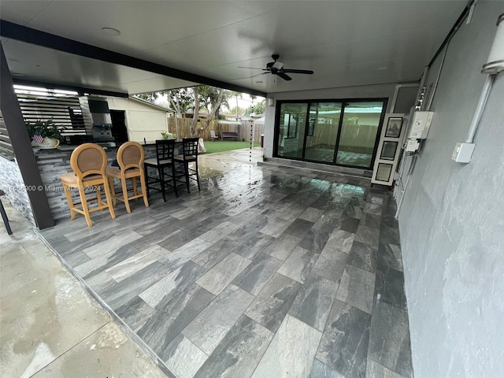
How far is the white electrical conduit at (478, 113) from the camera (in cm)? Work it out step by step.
Edges: (492, 74), (468, 143)
Real size ≈ 42.0 cm
Apparent size = √((492 - 468)² + (143 - 74)²) = 73 px
Focal length ≈ 200 px
Depth = focal length × real size / apparent size = 200 × 42.0 / 73 = 115.1 cm
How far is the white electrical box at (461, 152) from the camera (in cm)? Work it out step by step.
Edges: (453, 152), (473, 152)
Real size ≈ 11.8 cm
Apparent size = 473 - 453 = 20 px
Depth = focal length × real size / apparent size = 200 × 11.8 / 20 = 118.0 cm
